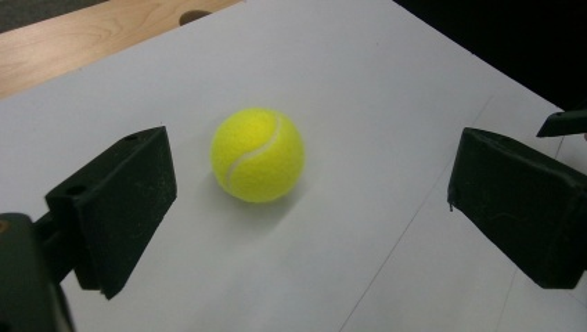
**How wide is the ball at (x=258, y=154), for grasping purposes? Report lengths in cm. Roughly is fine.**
6 cm

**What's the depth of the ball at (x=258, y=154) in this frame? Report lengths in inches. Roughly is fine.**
Around 7 in.

